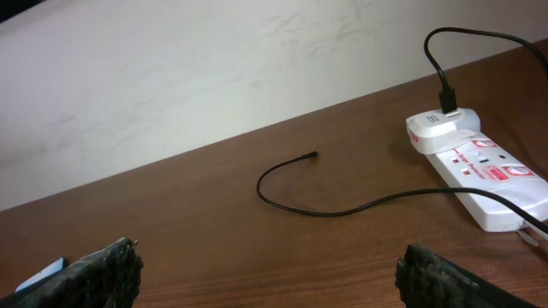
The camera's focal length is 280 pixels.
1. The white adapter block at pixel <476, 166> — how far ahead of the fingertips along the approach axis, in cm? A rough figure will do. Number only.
18
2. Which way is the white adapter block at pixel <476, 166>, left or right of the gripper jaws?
right
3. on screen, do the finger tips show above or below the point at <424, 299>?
above
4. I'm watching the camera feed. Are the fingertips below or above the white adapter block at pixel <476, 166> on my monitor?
below
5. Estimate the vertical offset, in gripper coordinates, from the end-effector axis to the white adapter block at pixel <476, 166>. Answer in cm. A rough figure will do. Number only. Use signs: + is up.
-6
